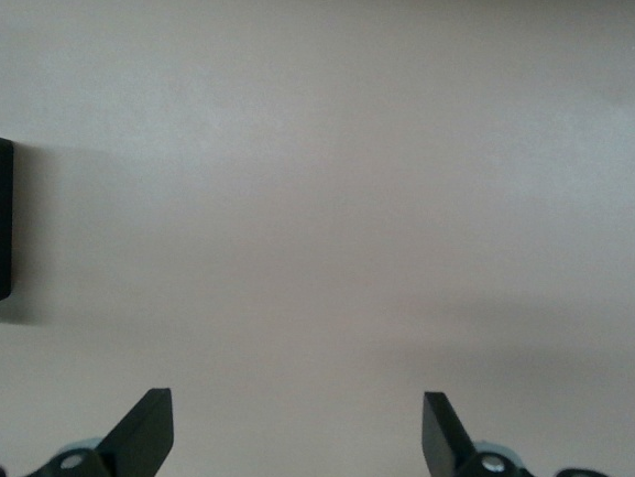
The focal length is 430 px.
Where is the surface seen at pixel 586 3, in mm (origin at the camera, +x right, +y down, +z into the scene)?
(338, -295, 526)

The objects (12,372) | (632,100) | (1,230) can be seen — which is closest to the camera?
(632,100)

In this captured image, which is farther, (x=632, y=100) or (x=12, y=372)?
(x=12, y=372)

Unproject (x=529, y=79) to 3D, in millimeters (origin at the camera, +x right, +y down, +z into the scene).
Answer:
(273, -204, 539)

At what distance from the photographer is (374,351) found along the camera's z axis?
0.59m

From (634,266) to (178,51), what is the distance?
670 mm

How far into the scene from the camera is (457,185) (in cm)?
55.9

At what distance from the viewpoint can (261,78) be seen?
1.824 feet

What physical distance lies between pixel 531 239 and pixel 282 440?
0.45 meters

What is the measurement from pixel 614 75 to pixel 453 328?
38.8 centimetres

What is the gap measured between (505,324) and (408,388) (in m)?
0.16

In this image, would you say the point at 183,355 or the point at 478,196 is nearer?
the point at 478,196

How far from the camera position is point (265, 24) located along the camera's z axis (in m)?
0.55

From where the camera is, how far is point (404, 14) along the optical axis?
0.54m

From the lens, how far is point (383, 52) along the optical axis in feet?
1.79

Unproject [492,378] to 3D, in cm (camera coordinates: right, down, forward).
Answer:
(24.6, 19.7, 58.6)

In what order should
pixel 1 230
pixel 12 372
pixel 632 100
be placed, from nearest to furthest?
pixel 632 100 → pixel 1 230 → pixel 12 372

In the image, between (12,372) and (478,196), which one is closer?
(478,196)

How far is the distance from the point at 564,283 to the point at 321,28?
467 mm

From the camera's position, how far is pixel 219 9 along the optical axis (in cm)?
54.9

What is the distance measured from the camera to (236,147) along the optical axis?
0.57m

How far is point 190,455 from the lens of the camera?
62.1 centimetres

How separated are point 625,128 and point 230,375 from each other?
627mm
